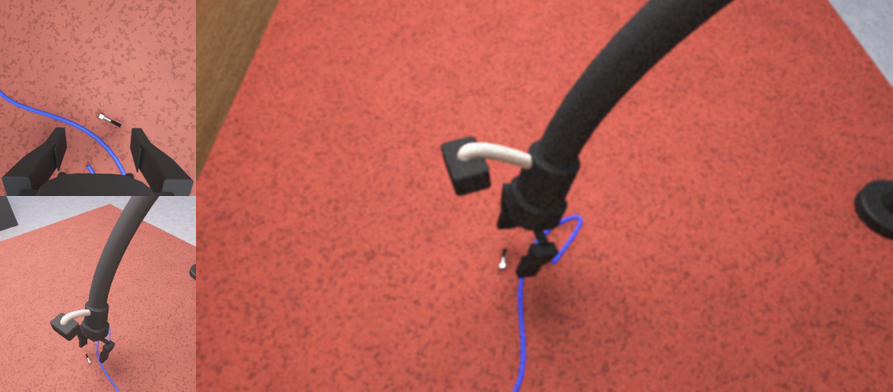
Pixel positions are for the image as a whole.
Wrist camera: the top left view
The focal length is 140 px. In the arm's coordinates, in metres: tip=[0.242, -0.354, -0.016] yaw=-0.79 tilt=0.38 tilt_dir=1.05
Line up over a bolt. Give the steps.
Bolt: pixel (109, 119)
Spot straight below the gripper: (101, 130)
Gap right in the picture ≈ 0.009 m
Gap up in the picture ≈ 0.013 m
Picture right, in the arm's axes = (cos(yaw), sin(yaw)) = (cos(-0.79), sin(-0.79)) = (0.704, -0.710)
Picture up, in the arm's axes = (-sin(yaw), cos(yaw)) = (0.710, 0.704)
Move = gap right × picture right + gap up × picture up = 0.009 × (0.704, -0.710) + 0.013 × (0.710, 0.704) = (0.016, 0.003) m
Goal = tip + move = (0.242, -0.354) + (0.016, 0.003) = (0.258, -0.351) m
Distance to move = √(0.016² + 0.003²) = 0.016 m
Lined up before the move (within 0.02 m)? 0.016 < 0.02, so yes
